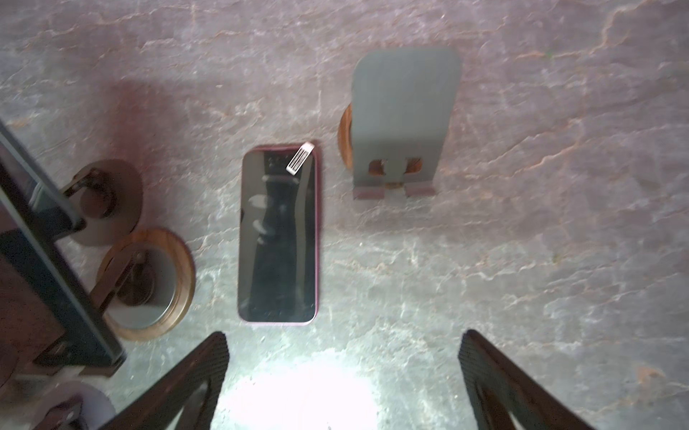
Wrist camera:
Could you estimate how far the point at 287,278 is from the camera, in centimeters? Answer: 21.0 cm.
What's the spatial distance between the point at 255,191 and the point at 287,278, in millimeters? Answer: 78 mm.
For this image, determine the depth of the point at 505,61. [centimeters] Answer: 23.2 cm.
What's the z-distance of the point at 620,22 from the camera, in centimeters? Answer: 22.9 cm.
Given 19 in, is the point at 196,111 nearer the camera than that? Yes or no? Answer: Yes.
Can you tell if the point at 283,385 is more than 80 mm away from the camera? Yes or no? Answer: Yes.
